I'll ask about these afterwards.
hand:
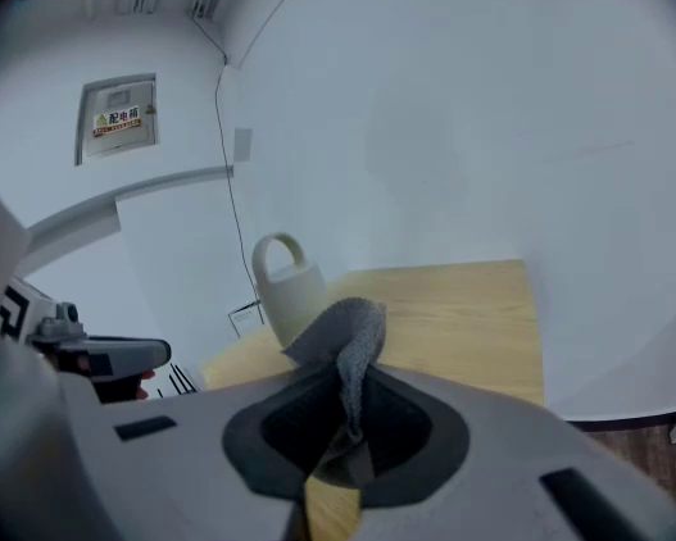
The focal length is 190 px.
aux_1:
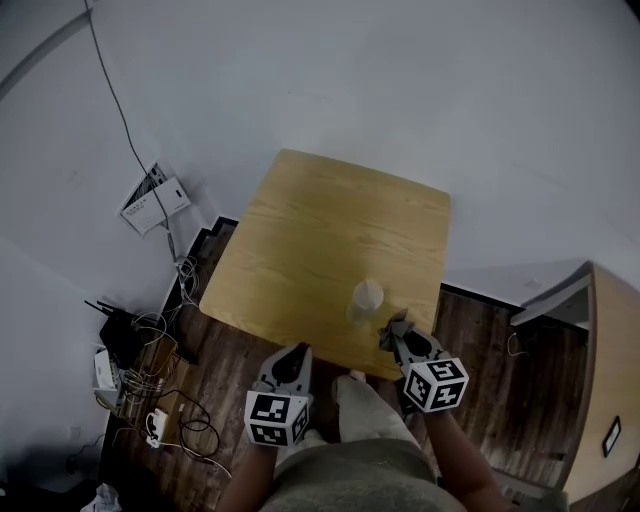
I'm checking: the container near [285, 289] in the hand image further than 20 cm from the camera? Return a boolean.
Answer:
False
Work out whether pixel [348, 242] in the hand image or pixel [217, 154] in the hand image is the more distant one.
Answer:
pixel [217, 154] in the hand image
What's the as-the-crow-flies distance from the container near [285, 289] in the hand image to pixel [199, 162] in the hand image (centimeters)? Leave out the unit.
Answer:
117.9
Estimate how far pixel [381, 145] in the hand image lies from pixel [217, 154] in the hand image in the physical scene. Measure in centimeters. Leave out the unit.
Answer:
95.8
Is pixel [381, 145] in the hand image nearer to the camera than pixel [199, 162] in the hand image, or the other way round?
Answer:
pixel [381, 145] in the hand image
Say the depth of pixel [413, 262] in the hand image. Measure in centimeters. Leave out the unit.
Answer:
59.2
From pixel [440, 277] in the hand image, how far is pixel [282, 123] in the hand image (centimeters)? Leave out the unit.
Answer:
90.0
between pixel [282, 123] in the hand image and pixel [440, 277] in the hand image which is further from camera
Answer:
pixel [282, 123] in the hand image
